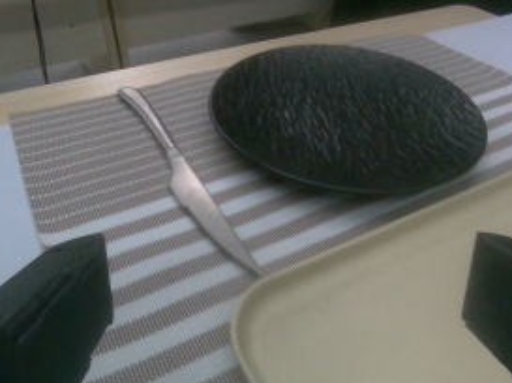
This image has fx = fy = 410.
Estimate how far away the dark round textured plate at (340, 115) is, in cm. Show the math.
True span ≈ 20.0 cm
Edge pixels: (211, 96), (484, 141)
Span in pixels = √((484 - 211)² + (141 - 96)²) = 277 px
Distance from the camera = focal length · true span / span in pixels = 410 · 20.0 / 277 = 29.6 cm
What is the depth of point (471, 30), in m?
0.481
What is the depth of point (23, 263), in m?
0.221
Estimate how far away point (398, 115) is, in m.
0.324
